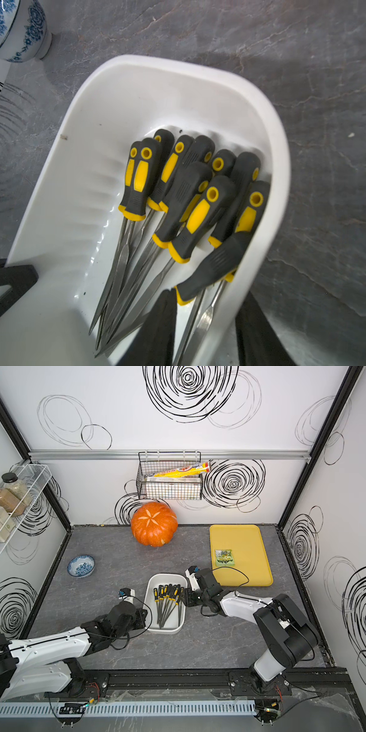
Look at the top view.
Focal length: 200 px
**Approach-axis distance from fingertips to the white plastic storage box near 140,63, please. Report lengths in mm. Reply in plain English.**
Approximately 72 mm.

**Which way, and how far, should the hand shift sideways to be centered on the white plastic storage box near 140,63? Report lengths in mm. Reply in plain English.**
Approximately 39 mm left.

**What is the remaining forward travel for the fingers to reach the black-and-yellow-handled steel file near 219,262? Report lengths in mm. Reply in plain English.**
About 18 mm.

**which way in the cam pic up or down so the jaws face the white plastic storage box near 140,63
Reply in plain English.**
Needs to go up.

**The black-and-yellow-handled steel file near 219,262, left or right of the fingertips, and how much? Report lengths in mm. Reply in plain English.**
7 mm right, approximately.

